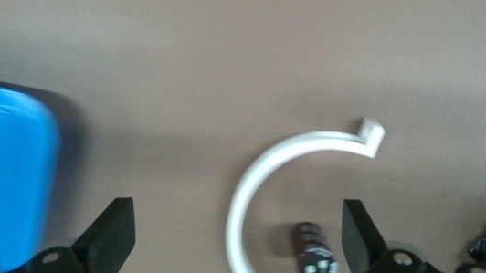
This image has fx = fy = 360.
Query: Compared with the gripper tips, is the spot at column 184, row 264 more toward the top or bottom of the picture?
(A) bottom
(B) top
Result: A
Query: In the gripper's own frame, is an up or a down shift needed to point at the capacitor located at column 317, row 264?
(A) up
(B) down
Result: B
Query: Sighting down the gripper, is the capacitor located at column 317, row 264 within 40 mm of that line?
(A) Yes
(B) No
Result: B
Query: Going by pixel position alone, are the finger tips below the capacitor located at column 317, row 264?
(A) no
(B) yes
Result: A
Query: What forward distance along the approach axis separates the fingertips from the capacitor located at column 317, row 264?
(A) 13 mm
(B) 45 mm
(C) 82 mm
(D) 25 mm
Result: C
